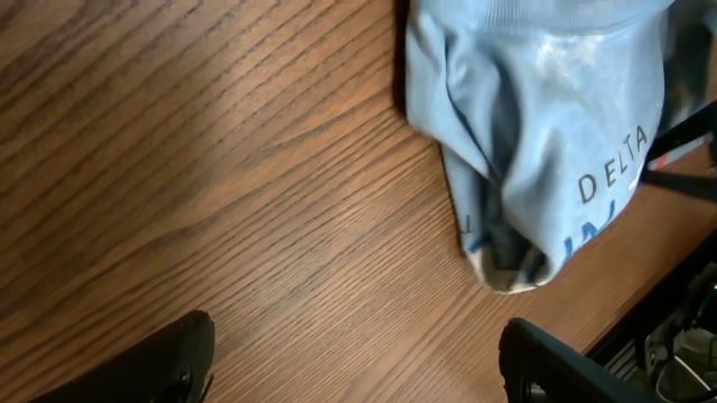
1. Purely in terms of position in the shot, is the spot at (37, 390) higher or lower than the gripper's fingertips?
Lower.
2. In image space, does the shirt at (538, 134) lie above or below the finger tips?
Above.
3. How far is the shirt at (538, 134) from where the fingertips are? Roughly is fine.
16 cm.
